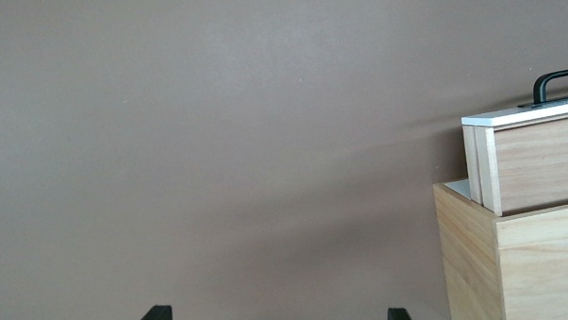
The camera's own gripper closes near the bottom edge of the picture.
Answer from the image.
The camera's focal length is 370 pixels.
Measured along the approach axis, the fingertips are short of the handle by 25.8 cm.
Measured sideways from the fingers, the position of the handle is 27.7 cm right.
